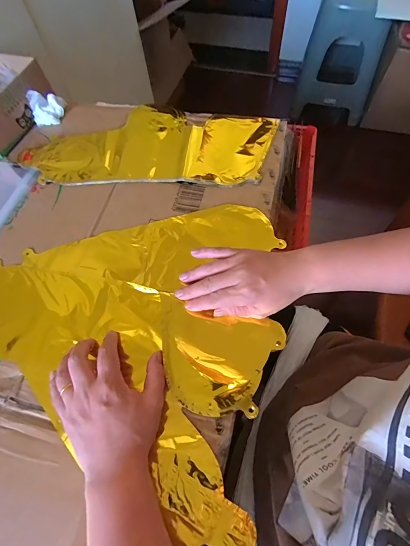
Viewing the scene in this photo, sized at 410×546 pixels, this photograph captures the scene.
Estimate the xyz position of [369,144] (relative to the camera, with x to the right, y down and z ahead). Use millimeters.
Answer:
(963, -757, 1711)

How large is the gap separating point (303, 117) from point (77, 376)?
1.86 m

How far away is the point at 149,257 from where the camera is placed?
402 millimetres

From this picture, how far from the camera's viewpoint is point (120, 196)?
0.46 metres

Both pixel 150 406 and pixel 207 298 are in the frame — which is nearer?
pixel 150 406

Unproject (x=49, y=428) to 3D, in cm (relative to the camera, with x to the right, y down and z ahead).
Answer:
(-16.8, 16.8, 31.5)

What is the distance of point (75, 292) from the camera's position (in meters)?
0.38

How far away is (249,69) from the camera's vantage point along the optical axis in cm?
179.3

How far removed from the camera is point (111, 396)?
0.28 meters

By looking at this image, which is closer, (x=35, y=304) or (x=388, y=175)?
(x=35, y=304)

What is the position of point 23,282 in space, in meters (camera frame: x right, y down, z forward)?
(-0.246, 0.013, 0.395)

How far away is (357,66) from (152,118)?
5.205ft

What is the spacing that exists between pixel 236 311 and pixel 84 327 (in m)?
0.19

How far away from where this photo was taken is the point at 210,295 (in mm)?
340

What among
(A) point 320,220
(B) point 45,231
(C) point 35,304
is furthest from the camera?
(A) point 320,220

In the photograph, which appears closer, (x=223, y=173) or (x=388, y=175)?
(x=223, y=173)

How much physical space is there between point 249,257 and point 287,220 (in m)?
0.55

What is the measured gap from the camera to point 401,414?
212 mm

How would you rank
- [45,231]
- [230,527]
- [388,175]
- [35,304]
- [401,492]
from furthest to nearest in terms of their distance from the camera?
[388,175] > [45,231] > [35,304] > [230,527] > [401,492]

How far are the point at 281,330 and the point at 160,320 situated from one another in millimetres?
147

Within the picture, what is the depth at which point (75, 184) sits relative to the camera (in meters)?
0.46

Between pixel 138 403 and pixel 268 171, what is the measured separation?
0.38 m

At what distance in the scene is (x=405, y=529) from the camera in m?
0.17
